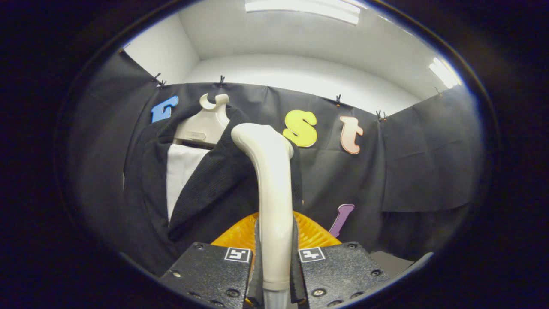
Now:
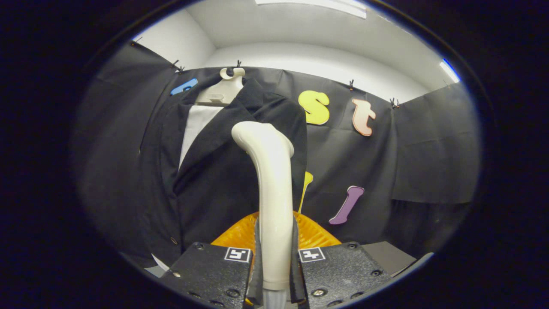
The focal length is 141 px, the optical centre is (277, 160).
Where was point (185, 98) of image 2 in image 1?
[161, 135]
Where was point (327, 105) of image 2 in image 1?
[314, 125]
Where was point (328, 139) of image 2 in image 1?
[316, 161]
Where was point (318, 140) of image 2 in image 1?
[307, 163]
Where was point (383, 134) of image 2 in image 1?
[370, 150]
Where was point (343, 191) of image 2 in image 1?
[334, 210]
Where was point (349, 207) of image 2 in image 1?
[341, 223]
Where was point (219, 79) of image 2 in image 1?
[200, 108]
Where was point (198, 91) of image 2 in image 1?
[176, 124]
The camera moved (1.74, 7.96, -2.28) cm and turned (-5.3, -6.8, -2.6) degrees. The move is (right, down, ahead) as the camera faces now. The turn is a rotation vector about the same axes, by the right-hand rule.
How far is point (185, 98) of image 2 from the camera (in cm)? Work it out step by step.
Match in image 1: (161, 135)
Lens distortion: too large to triangulate
Depth by eye ≈ 24.6 cm
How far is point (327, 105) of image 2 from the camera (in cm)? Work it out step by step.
Match in image 1: (314, 125)
Lens distortion: too large to triangulate
Depth by eye ≈ 72.3 cm
